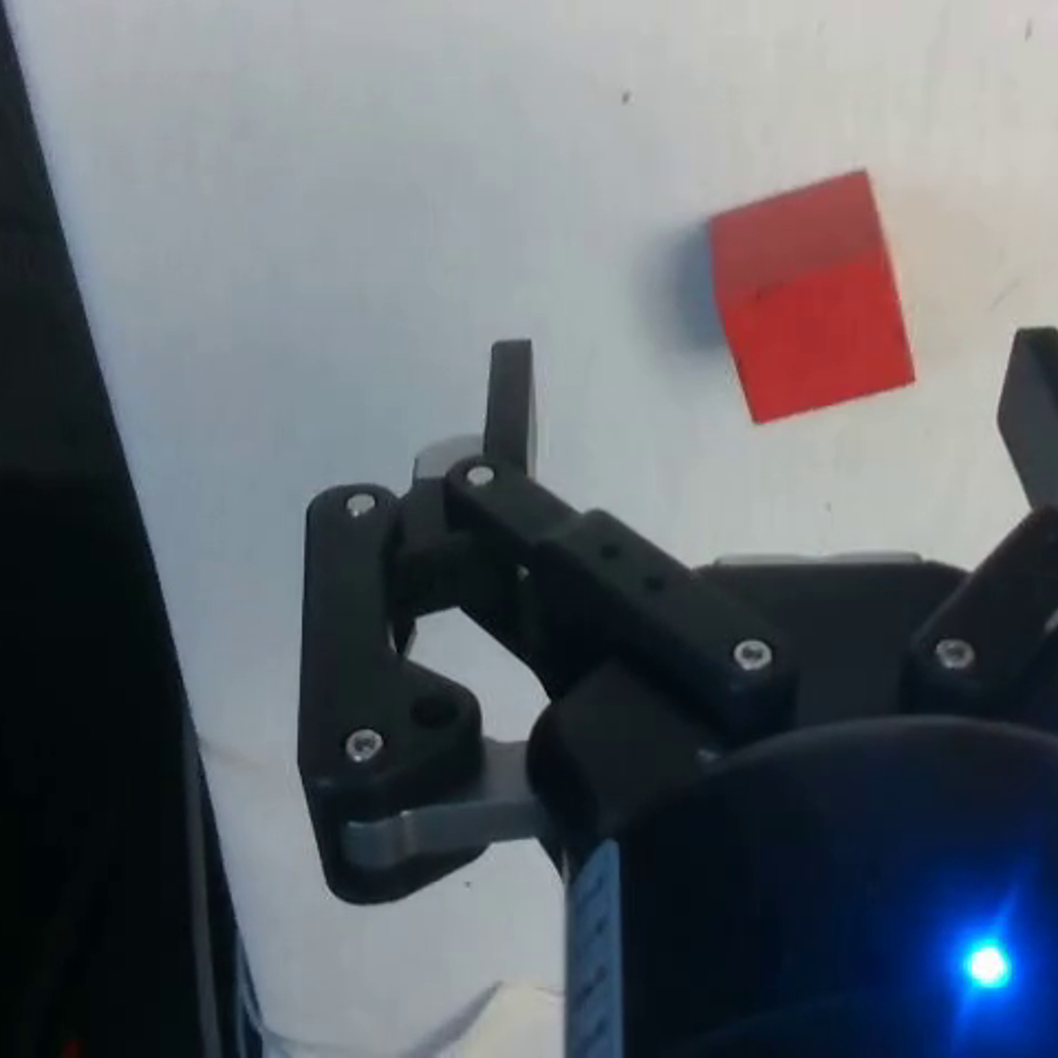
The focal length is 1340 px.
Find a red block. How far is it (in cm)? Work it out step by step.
Position in the image: (812, 296)
Opposite edges: (780, 195), (836, 404)
Size in the image = √((836 - 780)² + (404 - 195)²) = 216 px
Real size ≈ 6.6 cm
Distance from the camera = focal length · real size / size in the image = 1340 · 6.6 / 216 = 40.9 cm
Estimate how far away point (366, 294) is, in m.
0.447
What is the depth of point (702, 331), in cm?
44.9
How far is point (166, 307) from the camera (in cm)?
45.7
